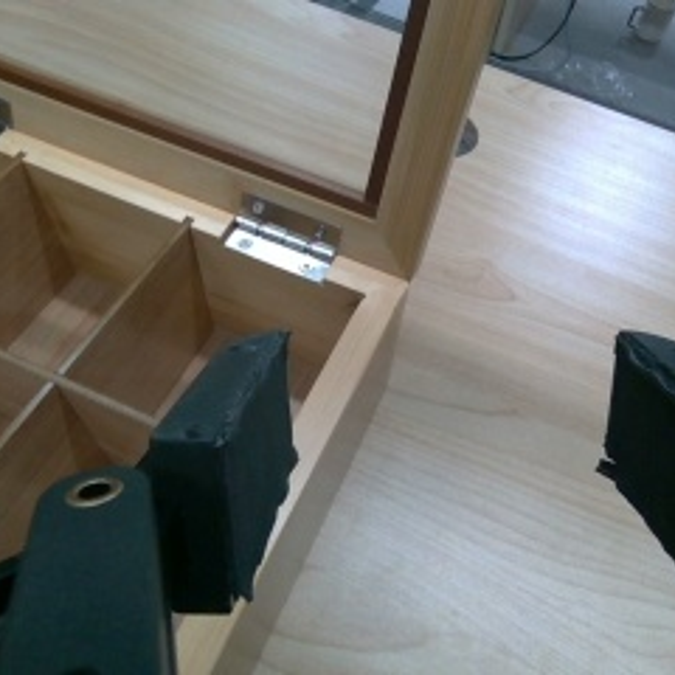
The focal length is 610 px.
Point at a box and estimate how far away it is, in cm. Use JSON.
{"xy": [40, 209], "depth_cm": 23.8}
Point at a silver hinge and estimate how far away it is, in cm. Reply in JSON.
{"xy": [277, 234], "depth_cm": 21.5}
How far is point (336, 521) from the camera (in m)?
0.236
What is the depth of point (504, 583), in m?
0.230
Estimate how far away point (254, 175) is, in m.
0.211
